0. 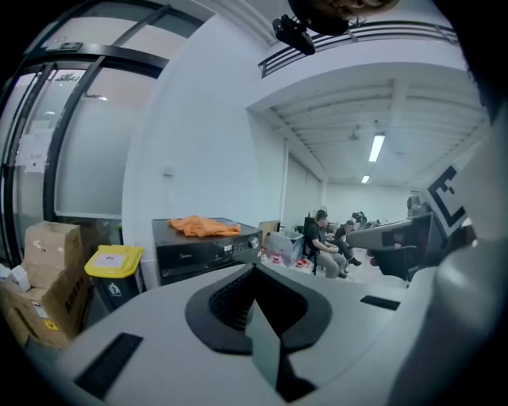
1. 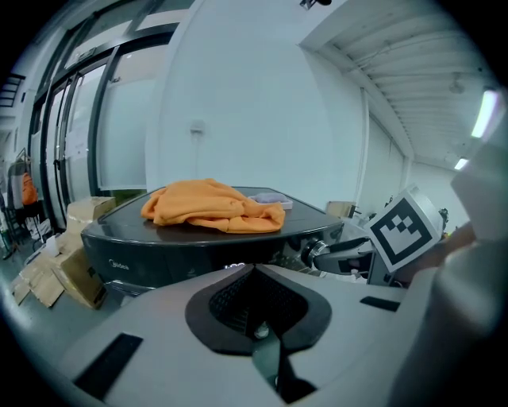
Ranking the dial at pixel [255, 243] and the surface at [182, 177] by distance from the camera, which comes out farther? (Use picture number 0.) The surface at [182, 177].
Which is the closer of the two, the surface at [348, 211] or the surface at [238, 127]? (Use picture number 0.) The surface at [238, 127].
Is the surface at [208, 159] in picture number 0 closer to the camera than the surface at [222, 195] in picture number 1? No.
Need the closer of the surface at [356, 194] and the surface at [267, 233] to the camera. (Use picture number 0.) The surface at [267, 233].
